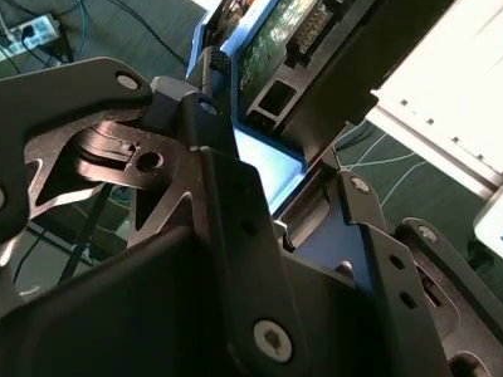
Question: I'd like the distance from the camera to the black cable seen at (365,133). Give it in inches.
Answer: Around 60.6 inches.

